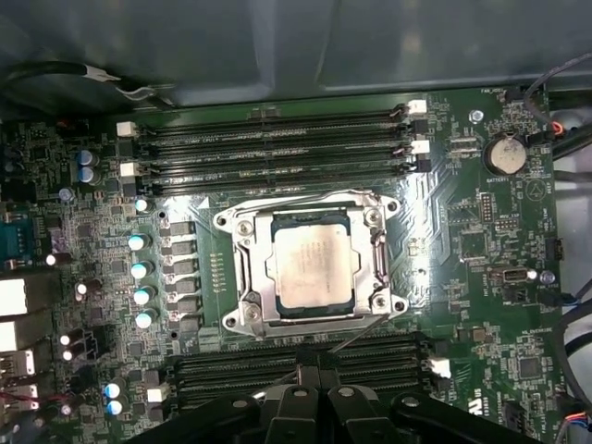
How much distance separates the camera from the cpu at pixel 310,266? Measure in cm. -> Maybe 19.8 centimeters.
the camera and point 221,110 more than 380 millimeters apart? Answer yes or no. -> no
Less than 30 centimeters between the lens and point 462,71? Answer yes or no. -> yes
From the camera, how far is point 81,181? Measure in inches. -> Point 81,181 sits about 7.9 inches away.
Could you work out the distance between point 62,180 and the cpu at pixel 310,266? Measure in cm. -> Around 14.4 centimeters.
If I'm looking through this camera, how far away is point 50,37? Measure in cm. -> Its depth is about 12.7 centimeters.
